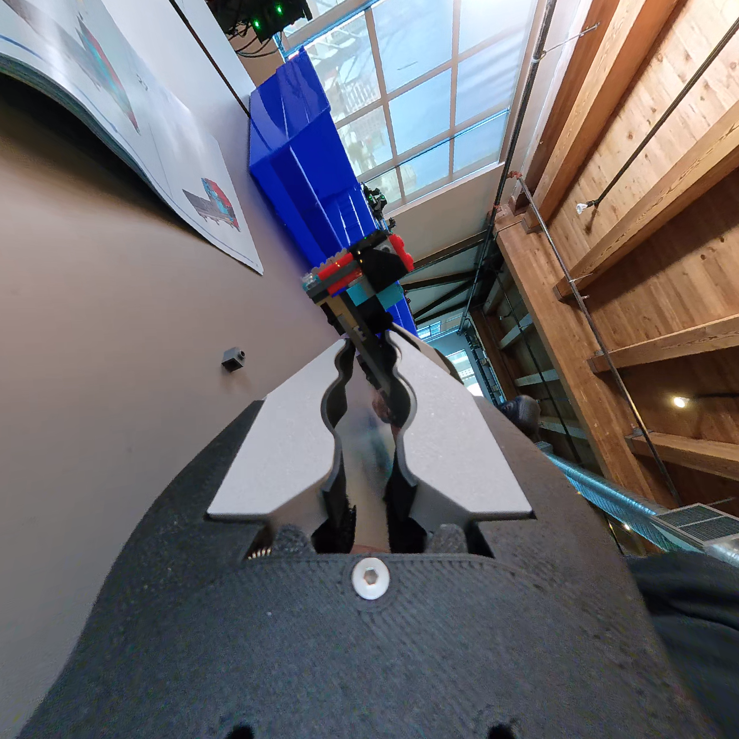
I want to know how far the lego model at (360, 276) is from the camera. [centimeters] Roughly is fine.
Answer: 13 centimeters.
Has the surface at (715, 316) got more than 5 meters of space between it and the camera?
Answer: no
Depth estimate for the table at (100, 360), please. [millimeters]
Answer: Close to 106 millimeters.
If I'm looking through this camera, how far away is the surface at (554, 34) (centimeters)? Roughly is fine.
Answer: The depth is 272 centimeters.
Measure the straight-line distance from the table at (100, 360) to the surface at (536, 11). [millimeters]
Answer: Just about 4156 millimeters.
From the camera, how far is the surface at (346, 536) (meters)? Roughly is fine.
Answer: It's 0.21 meters away.
